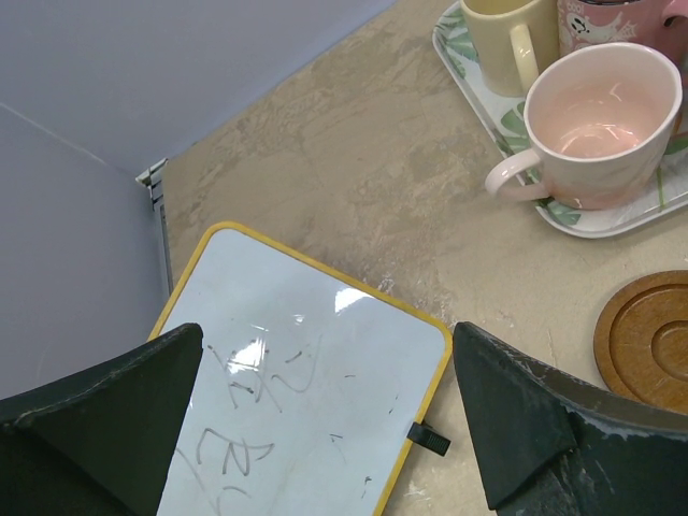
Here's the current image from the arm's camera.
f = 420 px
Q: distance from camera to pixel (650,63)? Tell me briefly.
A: About 0.261 m from the camera.
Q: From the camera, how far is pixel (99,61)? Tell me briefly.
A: It's about 0.497 m away.
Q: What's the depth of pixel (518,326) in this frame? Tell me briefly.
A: I'd estimate 0.331 m.
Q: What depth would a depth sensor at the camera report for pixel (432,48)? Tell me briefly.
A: The camera is 0.464 m from pixel (432,48).
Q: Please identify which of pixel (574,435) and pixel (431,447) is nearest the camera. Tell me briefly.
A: It looks like pixel (574,435) is nearer.
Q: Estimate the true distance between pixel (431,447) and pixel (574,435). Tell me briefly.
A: Best guess: 0.256 m.
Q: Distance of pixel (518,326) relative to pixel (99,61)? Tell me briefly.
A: Looks like 0.549 m.
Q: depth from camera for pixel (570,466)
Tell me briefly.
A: The camera is 0.071 m from pixel (570,466).
